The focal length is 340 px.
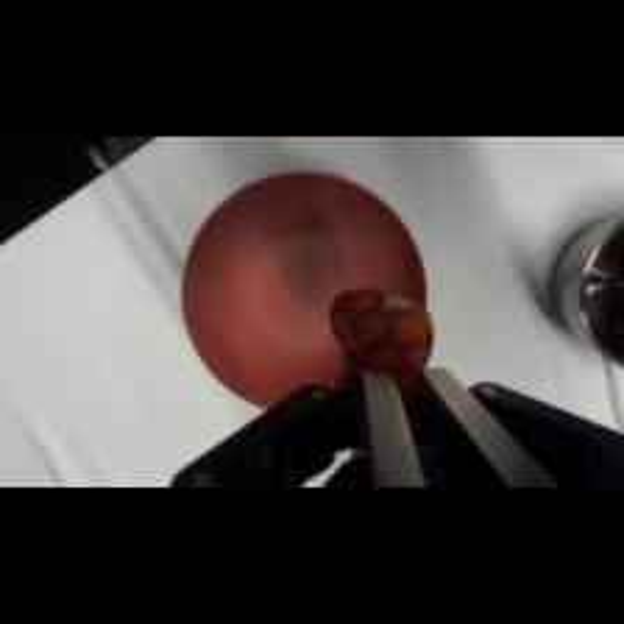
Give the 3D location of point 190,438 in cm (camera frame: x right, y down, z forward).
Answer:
(-11.9, 11.9, 32.7)

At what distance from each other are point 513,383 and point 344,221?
0.719ft

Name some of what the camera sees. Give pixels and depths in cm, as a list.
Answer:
- red ball (380, 330): 12.6 cm
- pink bowl (271, 299): 29.5 cm
- small metal dish (597, 285): 29.7 cm

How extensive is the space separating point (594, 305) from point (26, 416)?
20.99 inches

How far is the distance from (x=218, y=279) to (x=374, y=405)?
0.202 m

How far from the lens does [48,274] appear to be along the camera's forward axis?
293 mm

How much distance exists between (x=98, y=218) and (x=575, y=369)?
0.445m

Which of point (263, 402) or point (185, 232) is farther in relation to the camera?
point (185, 232)

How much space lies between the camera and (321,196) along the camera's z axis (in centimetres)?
25.0

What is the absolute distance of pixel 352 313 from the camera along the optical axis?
140 mm

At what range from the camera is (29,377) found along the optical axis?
312 mm

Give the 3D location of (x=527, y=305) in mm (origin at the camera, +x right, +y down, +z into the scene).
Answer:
(191, -10, 299)

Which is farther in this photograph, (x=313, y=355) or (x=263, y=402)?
(x=313, y=355)

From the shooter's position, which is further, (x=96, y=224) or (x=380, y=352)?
(x=96, y=224)

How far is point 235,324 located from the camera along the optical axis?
0.283 m

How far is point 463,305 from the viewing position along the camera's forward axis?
29.9 cm

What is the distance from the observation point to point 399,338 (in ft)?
0.402

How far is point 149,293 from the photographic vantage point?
29.7cm
